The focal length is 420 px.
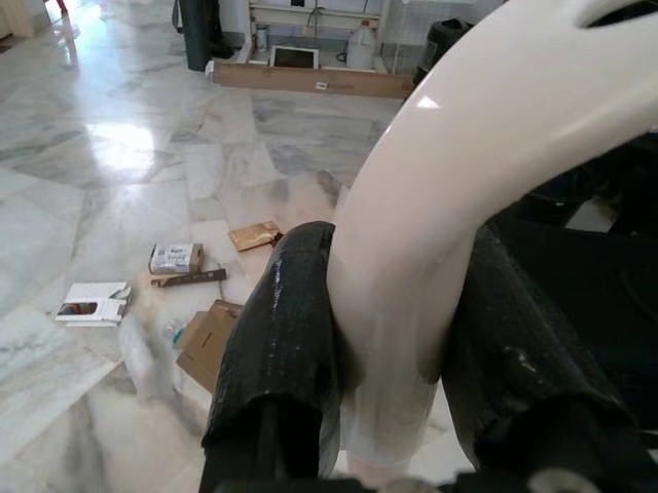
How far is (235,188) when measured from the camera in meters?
1.398

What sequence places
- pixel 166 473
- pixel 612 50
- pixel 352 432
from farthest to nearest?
pixel 166 473 → pixel 352 432 → pixel 612 50

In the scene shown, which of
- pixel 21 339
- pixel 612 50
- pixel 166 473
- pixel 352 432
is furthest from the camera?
pixel 21 339

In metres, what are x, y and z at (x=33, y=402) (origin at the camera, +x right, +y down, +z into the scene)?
(-0.577, 0.315, 0.816)

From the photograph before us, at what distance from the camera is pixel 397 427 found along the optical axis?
87 millimetres

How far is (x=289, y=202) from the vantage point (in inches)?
53.47

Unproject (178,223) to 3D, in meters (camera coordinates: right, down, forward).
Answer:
(-0.444, -0.054, 1.239)

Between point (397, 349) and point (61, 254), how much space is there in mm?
1268

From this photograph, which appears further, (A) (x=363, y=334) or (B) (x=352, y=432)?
(B) (x=352, y=432)

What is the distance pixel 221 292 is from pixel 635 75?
105.4 cm

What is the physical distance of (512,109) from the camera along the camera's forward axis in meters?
0.073

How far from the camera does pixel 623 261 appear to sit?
35.83 inches

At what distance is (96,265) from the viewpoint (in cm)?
108.5

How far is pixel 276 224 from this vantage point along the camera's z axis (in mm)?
1271

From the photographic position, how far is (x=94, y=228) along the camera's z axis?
1193 millimetres

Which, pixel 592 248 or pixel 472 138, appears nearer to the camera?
pixel 472 138

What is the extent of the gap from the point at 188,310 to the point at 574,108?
3.361ft

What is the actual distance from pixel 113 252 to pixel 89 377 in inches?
15.00

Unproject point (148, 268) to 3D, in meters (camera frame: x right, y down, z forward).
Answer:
(-0.470, 0.071, 1.091)

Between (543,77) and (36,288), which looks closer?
(543,77)

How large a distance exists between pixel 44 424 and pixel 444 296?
975 millimetres

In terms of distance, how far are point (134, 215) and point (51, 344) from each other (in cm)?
46.0

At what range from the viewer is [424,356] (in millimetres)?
67
